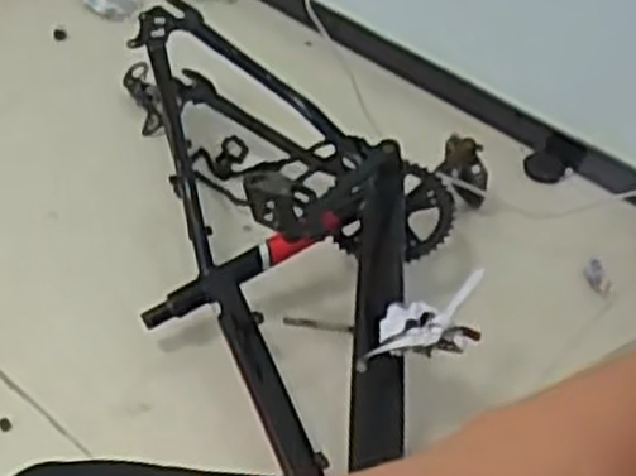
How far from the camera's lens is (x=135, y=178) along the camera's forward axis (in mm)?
1372

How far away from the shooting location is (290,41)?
1.616 m

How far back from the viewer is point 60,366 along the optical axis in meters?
1.111

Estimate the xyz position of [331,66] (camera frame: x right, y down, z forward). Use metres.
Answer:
(0.018, -0.274, 1.613)

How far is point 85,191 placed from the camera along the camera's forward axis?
132.8cm

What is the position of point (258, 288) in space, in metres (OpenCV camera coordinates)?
(-0.076, 0.063, 1.244)

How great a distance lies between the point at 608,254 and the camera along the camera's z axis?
134.7cm

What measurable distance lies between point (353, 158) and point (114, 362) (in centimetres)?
37.6

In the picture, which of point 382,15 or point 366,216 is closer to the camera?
point 366,216

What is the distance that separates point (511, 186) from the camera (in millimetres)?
1401

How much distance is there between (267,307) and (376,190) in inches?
8.37

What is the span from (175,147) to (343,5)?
1.181 ft

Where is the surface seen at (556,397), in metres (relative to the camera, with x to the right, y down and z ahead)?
(0.073, 0.050, 0.322)

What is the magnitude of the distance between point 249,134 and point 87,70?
308 millimetres

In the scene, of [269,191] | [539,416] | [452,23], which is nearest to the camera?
[539,416]

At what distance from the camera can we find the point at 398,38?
144.7 cm

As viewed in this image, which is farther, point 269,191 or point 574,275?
point 574,275

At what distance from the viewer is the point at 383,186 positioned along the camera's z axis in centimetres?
116.7

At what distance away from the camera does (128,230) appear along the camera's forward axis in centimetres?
129.9

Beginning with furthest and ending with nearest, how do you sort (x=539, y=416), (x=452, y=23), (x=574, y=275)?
1. (x=452, y=23)
2. (x=574, y=275)
3. (x=539, y=416)

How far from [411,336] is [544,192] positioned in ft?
1.432

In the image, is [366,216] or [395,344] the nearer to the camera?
[395,344]

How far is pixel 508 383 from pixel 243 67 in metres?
0.514
